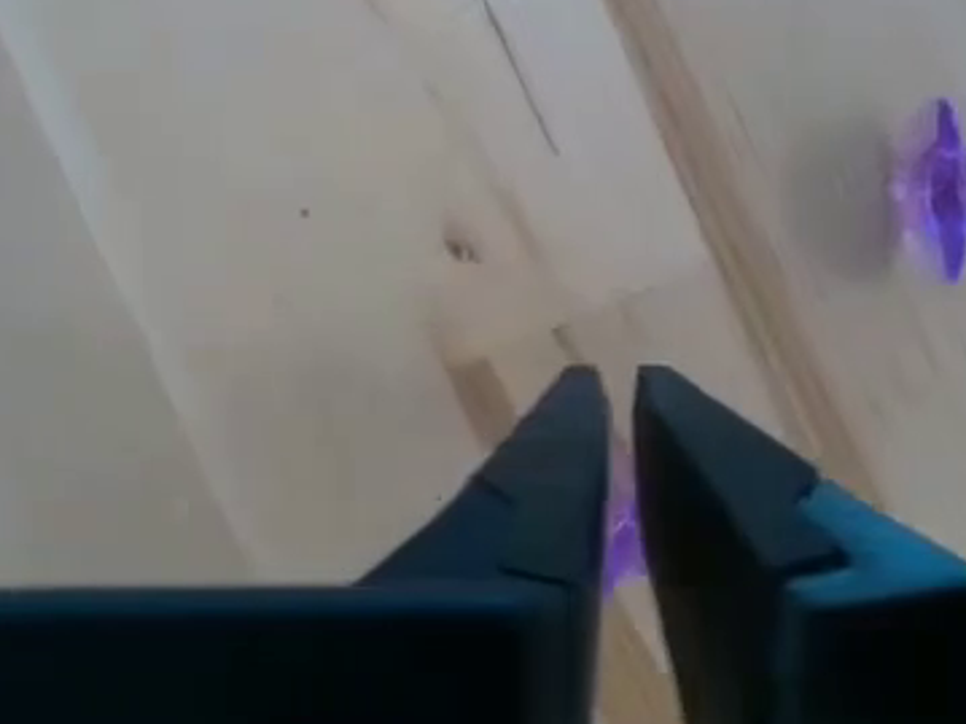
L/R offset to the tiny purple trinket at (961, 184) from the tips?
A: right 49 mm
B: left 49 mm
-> A
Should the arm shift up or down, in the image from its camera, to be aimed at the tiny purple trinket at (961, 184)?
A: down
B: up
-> B
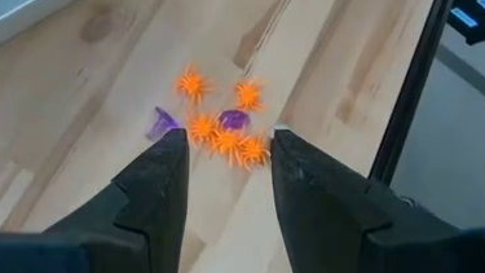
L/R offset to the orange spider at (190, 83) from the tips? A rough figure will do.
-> left 14 mm
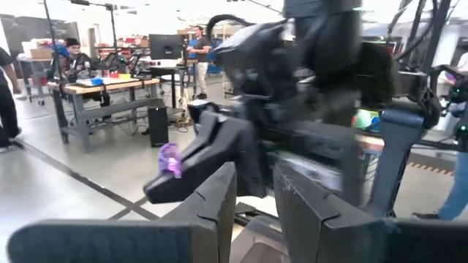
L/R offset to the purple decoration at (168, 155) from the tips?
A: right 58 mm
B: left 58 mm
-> B
